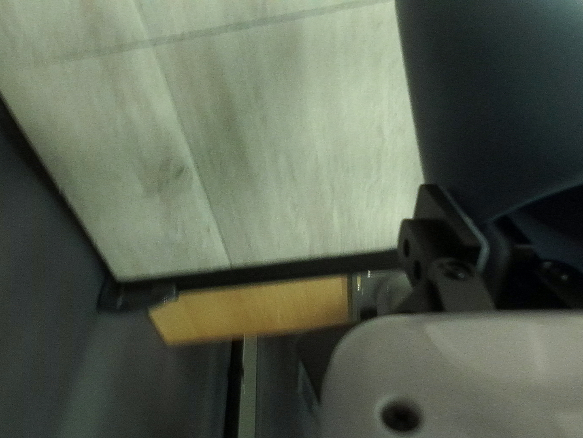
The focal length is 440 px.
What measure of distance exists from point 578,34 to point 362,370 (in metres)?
0.13

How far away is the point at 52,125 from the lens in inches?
16.53

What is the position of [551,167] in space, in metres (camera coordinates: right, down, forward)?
(0.068, -0.013, 0.116)

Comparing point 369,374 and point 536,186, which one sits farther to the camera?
point 536,186

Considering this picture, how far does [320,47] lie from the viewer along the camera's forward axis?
1.247 ft

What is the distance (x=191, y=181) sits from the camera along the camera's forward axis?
46.8 cm

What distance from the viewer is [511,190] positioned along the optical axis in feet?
0.40

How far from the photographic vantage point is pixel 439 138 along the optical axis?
15.1cm

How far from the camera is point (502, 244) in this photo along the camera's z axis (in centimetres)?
12.5

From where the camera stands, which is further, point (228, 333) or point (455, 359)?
point (228, 333)

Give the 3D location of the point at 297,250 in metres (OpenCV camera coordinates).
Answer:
(0.007, 0.038, 0.542)

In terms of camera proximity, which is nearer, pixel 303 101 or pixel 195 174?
pixel 303 101

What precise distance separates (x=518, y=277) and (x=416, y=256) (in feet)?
0.09

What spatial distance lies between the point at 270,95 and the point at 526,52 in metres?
0.29

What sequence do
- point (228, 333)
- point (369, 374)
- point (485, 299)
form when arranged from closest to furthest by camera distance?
point (369, 374) → point (485, 299) → point (228, 333)

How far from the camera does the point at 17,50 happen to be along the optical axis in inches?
14.63

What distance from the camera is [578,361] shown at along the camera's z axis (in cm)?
7.4

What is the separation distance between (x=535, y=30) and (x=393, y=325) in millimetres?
113

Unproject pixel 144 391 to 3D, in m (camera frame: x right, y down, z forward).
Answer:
(-0.202, 0.237, 0.593)

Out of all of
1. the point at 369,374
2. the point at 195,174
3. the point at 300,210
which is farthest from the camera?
the point at 300,210

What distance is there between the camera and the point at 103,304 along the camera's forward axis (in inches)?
21.70

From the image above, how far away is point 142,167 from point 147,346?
11.65 inches

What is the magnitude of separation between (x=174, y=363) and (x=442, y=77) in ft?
2.09
